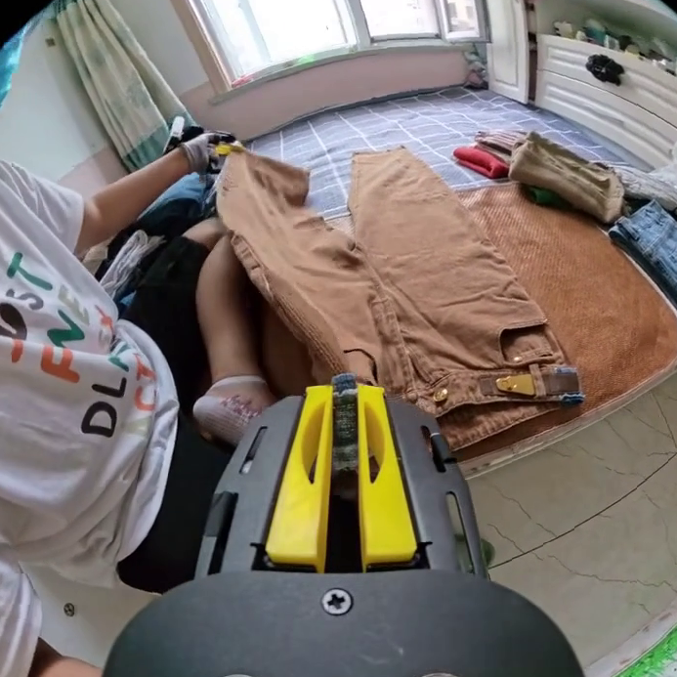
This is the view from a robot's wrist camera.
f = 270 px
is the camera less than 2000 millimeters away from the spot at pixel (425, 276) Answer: Yes
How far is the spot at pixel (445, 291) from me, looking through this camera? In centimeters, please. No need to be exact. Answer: 63 centimeters
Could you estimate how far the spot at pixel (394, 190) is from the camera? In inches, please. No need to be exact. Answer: 37 inches
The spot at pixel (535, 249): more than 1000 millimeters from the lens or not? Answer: No
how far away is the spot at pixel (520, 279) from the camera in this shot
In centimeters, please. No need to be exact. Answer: 59 centimeters
